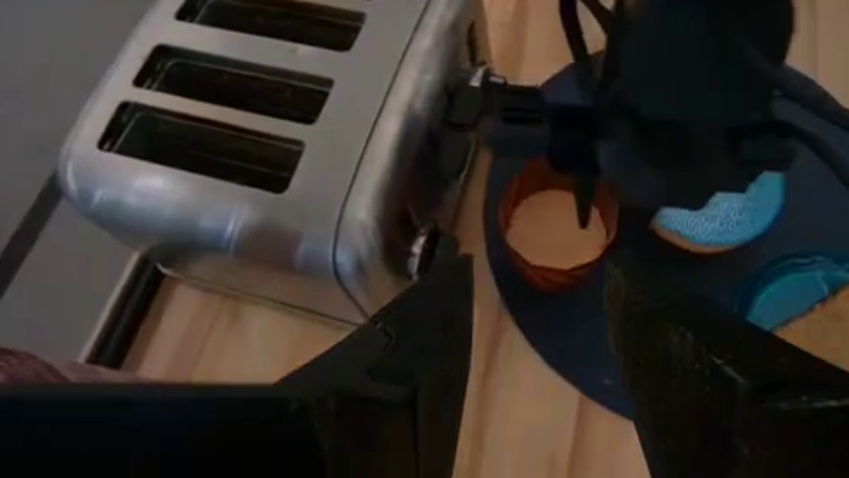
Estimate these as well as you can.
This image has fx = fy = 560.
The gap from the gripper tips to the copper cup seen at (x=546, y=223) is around 13 inches.
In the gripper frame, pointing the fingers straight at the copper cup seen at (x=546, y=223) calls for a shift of 1 inch right and 5 inches down.
